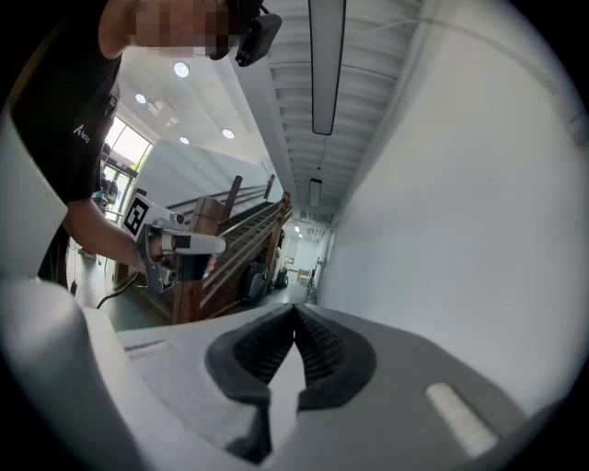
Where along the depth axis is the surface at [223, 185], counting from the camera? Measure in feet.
roughly 10.4 feet

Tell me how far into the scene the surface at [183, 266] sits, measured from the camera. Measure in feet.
roughly 0.7 feet

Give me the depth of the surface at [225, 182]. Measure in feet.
roughly 10.5 feet

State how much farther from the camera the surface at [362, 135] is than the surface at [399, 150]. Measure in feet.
roughly 2.4 feet

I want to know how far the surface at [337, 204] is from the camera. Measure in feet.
roughly 12.4 feet

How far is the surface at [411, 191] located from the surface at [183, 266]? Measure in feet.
roughly 3.1 feet

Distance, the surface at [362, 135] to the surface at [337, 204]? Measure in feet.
roughly 7.9 feet

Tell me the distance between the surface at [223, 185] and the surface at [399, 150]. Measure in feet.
roughly 11.7 feet

